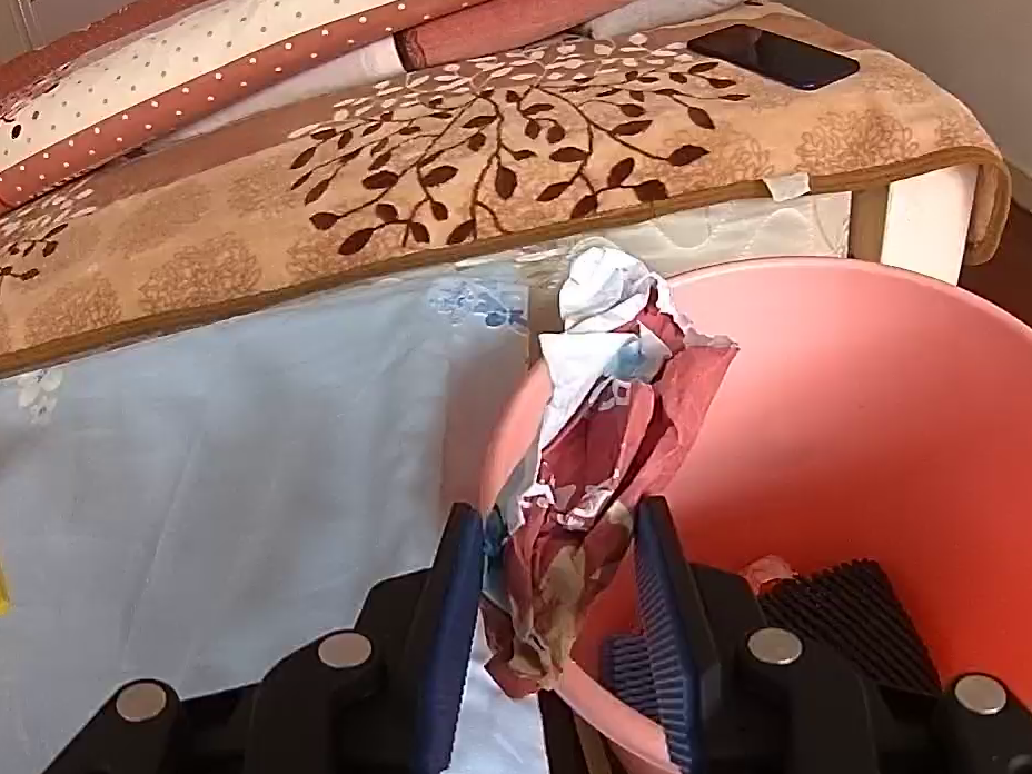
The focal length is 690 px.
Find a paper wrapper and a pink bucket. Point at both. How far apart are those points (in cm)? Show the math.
Paper wrapper: at (632, 370), depth ≈ 12.5 cm
Pink bucket: at (891, 420), depth ≈ 29.8 cm
Difference in the image plane ≈ 14.6 cm
Depth difference = 29.8 - 12.5 = 17.3 cm
Total distance = √(difference in the image plane² + depth difference²) = √(14.6² + 17.3²) = 22.6 cm
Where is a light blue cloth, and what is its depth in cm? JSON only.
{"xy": [199, 500], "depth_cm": 27.1}
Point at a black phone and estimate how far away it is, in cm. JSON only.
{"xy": [755, 49], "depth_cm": 54.1}
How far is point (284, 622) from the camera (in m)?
0.218
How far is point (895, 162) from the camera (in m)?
0.455
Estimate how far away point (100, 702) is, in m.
0.193
